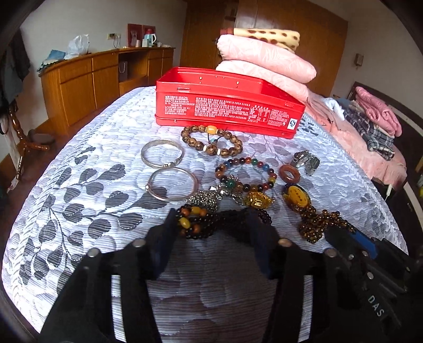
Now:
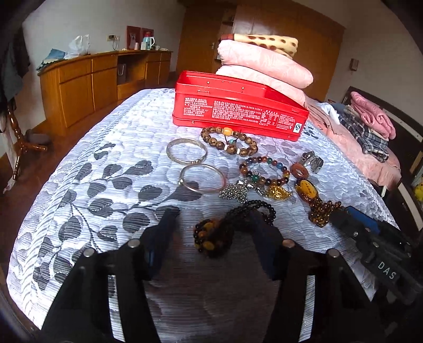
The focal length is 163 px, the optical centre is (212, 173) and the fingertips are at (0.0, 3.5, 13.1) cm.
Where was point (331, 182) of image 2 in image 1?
[328, 185]
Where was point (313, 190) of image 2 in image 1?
[304, 197]
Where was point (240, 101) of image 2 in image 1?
[226, 96]
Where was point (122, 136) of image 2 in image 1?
[103, 138]
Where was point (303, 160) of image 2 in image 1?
[294, 160]
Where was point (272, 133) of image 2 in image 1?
[264, 130]
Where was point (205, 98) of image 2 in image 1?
[186, 96]
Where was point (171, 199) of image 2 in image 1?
[136, 206]
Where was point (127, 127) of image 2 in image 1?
[110, 129]
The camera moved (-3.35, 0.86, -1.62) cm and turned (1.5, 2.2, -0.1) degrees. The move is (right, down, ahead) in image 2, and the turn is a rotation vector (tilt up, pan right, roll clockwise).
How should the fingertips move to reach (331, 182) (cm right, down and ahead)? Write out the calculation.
Same point in image 1: (328, 185)
Lens distortion: too large to triangulate
Depth by eye: about 20.7 cm
Right of the camera: about 18.7 cm
Down from the camera: about 1.4 cm
Offset = (right, down, depth) - fingertips = (18.7, 1.4, 20.7) - (0.0, 3.5, 13.1) = (18.7, -2.1, 7.6) cm
If I closed now, would that point be between the fingertips? no
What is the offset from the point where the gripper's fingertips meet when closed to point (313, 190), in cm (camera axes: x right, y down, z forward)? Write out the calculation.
Same point in image 1: (304, 197)
Lens distortion: too large to triangulate
Depth by eye: about 17.2 cm
Right of the camera: about 12.3 cm
Down from the camera: about 2.1 cm
Offset = (right, down, depth) - fingertips = (12.3, 2.1, 17.2) - (0.0, 3.5, 13.1) = (12.3, -1.4, 4.1) cm
If I closed now, would that point be between the fingertips? no
